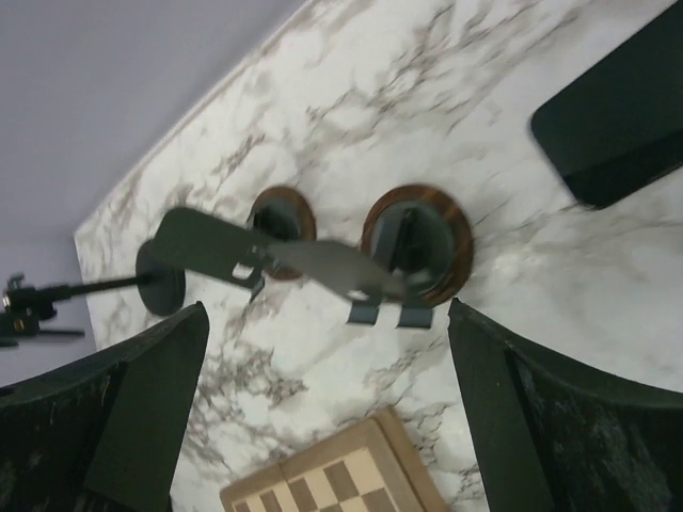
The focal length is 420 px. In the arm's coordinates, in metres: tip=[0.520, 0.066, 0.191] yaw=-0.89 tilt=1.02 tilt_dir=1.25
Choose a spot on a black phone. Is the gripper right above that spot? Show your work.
Black phone: at (608, 132)
Where the gripper would land: (504, 272)
Error right in the image ≈ 0.058 m
Error up in the image ≈ 0.081 m
Image right, in the arm's axes = (cos(yaw), sin(yaw)) = (cos(-0.89), sin(-0.89)) = (0.629, -0.777)
Image up, in the arm's axes = (-sin(yaw), cos(yaw)) = (0.777, 0.629)
Move = error right · image right + error up · image up = 0.058 · (0.629, -0.777) + 0.081 · (0.777, 0.629) = (0.099, 0.006) m
New position = tip + move = (0.520, 0.066) + (0.099, 0.006) = (0.619, 0.072) m
Distance to move = √(0.099² + 0.006²) = 0.099 m
Lined up (within 0.02 m)? 0.099 ≥ 0.02, so no
